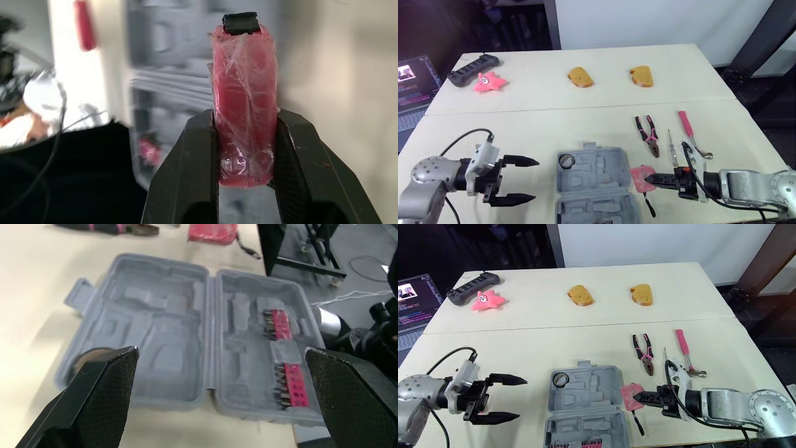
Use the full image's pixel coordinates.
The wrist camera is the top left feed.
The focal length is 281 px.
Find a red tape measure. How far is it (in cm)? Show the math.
Location: (243, 110)
Endpoints: (242, 13), (245, 187)
Apparent size = √((245 - 242)² + (187 - 13)²) = 174 px
Physical size ≈ 5.1 cm
Depth = focal length · physical size / apparent size = 281 · 5.1 / 174 = 8.2 cm
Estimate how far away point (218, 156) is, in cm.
8.1
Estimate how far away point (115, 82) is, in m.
0.412
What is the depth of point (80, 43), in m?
0.447
